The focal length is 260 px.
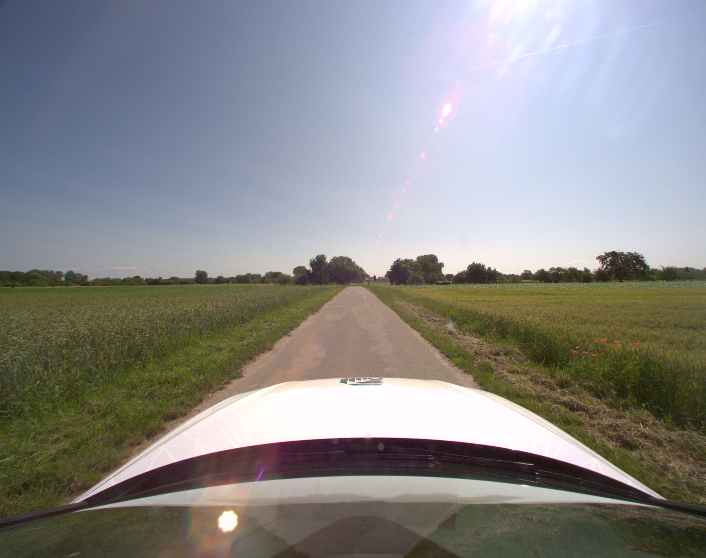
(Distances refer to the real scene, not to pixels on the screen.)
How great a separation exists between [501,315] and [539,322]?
1.03m

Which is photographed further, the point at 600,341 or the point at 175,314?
the point at 175,314

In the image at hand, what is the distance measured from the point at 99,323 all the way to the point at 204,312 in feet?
7.69

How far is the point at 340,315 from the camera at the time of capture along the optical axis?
10781mm

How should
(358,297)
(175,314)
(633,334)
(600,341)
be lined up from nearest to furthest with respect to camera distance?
1. (600,341)
2. (633,334)
3. (175,314)
4. (358,297)

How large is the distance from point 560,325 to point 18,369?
8.91m

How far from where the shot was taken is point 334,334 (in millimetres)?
7221

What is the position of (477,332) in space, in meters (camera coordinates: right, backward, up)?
(3.10, -6.86, -1.42)

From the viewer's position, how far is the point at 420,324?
8132mm

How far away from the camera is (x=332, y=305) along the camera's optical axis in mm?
15860

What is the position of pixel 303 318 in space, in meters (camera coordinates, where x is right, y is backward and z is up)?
(-2.10, -10.12, -1.57)

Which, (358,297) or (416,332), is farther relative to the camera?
(358,297)

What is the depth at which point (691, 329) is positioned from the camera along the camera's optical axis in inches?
244

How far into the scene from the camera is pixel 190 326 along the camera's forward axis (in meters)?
6.12

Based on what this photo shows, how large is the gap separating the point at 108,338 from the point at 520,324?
823cm

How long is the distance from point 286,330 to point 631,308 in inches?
533

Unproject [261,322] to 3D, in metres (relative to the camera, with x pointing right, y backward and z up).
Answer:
(-3.19, -8.69, -1.46)

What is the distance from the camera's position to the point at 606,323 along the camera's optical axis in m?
6.34

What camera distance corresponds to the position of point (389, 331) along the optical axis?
24.8ft

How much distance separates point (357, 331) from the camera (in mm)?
7437

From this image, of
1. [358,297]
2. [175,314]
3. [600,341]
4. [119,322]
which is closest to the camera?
[600,341]

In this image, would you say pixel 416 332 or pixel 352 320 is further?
pixel 352 320

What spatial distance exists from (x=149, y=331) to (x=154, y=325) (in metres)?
0.45
